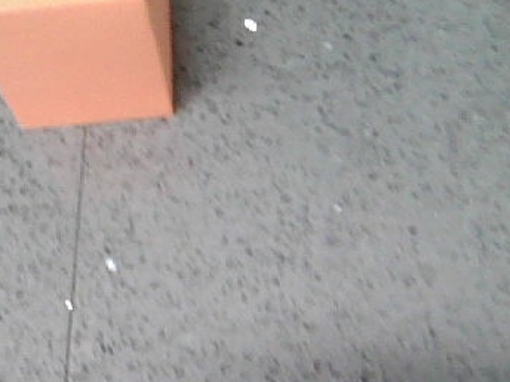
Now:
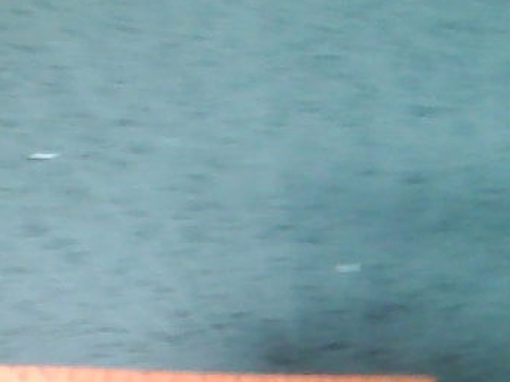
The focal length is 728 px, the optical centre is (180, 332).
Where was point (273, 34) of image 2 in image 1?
out of view
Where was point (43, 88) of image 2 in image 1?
out of view
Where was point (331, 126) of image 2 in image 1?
out of view
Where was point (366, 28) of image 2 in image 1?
out of view
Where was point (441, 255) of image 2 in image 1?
out of view
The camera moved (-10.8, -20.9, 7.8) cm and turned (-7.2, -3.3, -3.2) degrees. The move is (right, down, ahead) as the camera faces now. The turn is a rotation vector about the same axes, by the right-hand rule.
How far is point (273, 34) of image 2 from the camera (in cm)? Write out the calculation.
In image 1: out of view, so can't triangulate
Estimated depth ≈ 24.7 cm
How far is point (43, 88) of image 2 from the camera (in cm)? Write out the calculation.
In image 1: out of view, so can't triangulate
Estimated depth ≈ 25.9 cm
